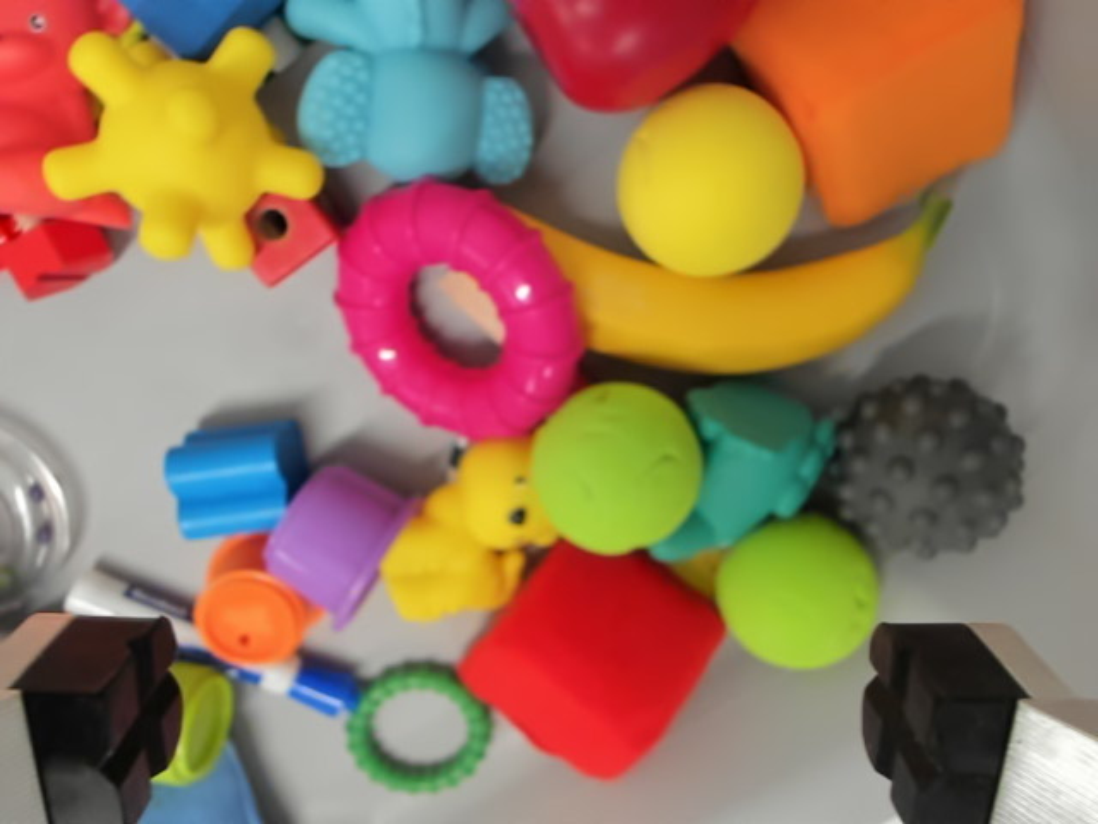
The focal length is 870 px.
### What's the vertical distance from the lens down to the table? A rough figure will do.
13 inches

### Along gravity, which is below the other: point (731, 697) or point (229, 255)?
point (731, 697)

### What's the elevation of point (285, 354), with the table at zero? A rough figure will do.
0 inches

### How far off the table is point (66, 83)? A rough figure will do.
1 inch

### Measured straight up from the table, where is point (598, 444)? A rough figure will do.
3 inches

